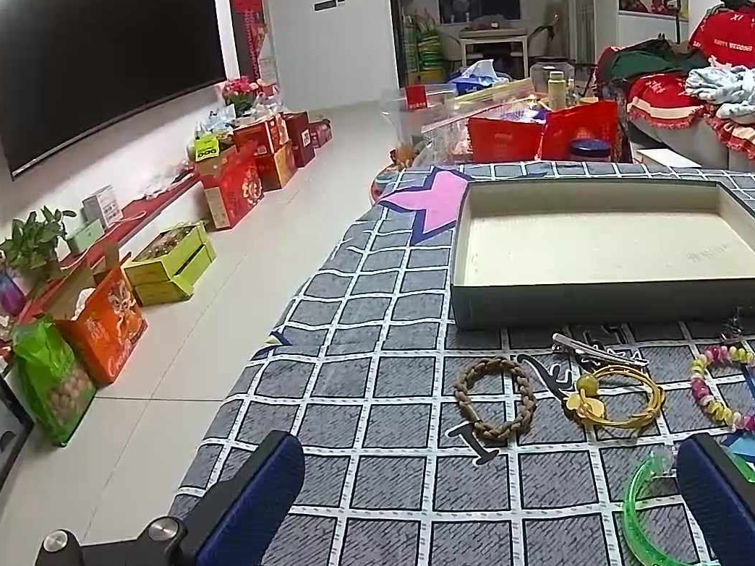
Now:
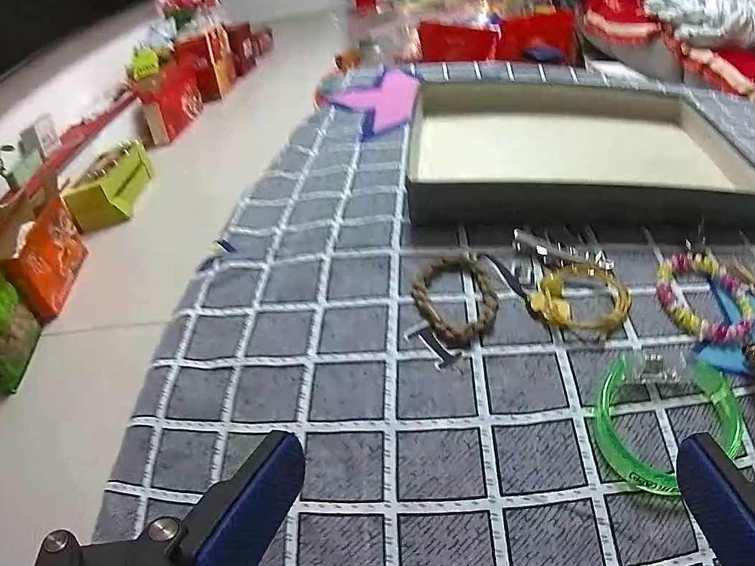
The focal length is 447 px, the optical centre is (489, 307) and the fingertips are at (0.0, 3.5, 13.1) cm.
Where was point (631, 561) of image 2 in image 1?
out of view
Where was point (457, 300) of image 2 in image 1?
[497, 400]
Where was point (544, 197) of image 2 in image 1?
[583, 298]
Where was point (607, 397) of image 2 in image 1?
[636, 492]
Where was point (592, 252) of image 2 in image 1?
[628, 351]
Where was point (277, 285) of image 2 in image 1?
[327, 381]
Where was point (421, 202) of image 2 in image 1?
[466, 306]
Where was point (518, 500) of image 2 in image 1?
out of view
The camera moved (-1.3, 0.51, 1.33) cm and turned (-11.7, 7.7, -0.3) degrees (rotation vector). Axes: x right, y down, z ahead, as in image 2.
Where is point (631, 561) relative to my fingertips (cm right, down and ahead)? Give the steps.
Match in image 1: out of view, so can't triangulate
Depth ~ 15.4 cm
Right of the camera ~ 5.8 cm
Down from the camera ~ 10.3 cm
Offset = (right, down, depth) - fingertips = (5.8, 10.3, 15.4) - (0.0, 3.5, 13.1) = (5.8, 6.8, 2.3) cm
If I closed now, would that point be between the fingertips? no
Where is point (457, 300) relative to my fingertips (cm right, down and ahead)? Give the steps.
Match in image 1: (497, 400)
Lens distortion: small
With the camera's turn undone = (497, 400) rotated by (11.7, -7.7, 0.3) degrees = (437, 307)
Parallax in x = 437 - 457 = -20 px
Pixels from centre = 437 - 489 = -52 px
Depth = (focal length * move right - pixels from centre * move ahead) / parallax = (447 * (-1.3) - (-52) * 1.33) / (-20) = (-581.1 - (-69.16)) / (-20) = -511.94 / (-20) = 25.6 cm
Right of the camera = (x - centre x) * depth / focal length = (457 - 489) * 25.6 / 447 = -1.8 cm
Down from the camera = (y - centre y) * depth / focal length = (300 - 307) * 25.6 / 447 = -0.4 cm
Offset = (right, down, depth) - fingertips = (-1.8, -0.4, 25.6) - (0.0, 3.5, 13.1) = (-1.8, -3.9, 12.5) cm
If I closed now, would that point be between the fingertips? no
